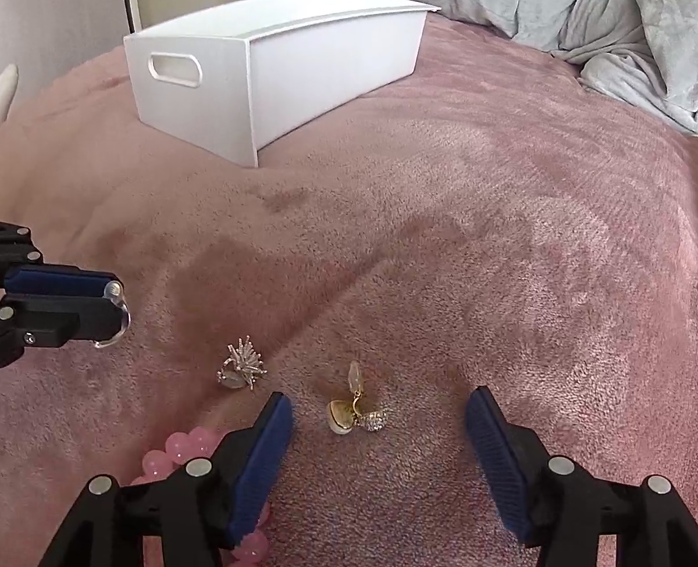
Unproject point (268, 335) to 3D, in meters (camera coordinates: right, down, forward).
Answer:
(-0.033, 0.021, 0.142)

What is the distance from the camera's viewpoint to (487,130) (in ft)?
0.807

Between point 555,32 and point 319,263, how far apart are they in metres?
0.711

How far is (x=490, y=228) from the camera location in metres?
0.171

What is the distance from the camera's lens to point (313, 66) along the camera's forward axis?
9.42 inches

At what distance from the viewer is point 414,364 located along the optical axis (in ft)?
0.409

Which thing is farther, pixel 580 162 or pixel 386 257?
pixel 580 162

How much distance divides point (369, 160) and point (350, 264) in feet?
0.298

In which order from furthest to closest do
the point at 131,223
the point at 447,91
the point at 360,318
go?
1. the point at 447,91
2. the point at 131,223
3. the point at 360,318

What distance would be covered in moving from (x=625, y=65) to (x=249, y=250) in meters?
0.594

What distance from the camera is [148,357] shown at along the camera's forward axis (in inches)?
5.35

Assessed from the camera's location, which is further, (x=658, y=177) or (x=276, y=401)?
(x=658, y=177)

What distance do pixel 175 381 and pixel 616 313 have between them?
194 millimetres

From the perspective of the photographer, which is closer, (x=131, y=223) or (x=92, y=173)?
(x=131, y=223)

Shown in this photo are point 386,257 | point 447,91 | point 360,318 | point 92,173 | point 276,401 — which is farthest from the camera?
point 447,91

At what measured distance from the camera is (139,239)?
0.600 feet

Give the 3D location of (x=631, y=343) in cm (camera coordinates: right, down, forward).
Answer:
(12.2, 2.5, 11.8)

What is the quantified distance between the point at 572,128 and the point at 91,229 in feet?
1.312

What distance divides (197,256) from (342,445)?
4.72 inches

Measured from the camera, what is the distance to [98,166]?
245 mm

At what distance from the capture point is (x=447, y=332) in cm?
13.2

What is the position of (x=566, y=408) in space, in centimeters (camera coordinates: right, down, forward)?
(7.7, 4.4, 10.5)

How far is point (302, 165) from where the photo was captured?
0.738 ft
